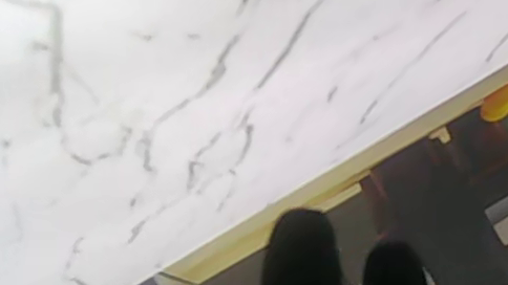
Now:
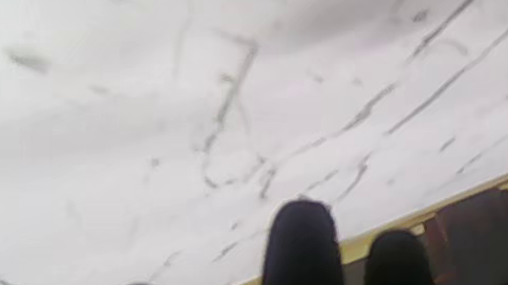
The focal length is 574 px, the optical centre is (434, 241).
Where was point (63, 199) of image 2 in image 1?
out of view
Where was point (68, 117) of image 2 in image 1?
out of view
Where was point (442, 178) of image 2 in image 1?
[343, 130]
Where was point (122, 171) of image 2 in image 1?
out of view
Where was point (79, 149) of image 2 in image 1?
out of view
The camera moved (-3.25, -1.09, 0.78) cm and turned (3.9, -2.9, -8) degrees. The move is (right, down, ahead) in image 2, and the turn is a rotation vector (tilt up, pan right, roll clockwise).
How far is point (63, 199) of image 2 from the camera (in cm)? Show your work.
Same point in image 1: out of view, so can't triangulate
Depth ≈ 17.4 cm
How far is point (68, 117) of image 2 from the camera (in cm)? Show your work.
Same point in image 1: out of view, so can't triangulate
Depth ≈ 13.5 cm
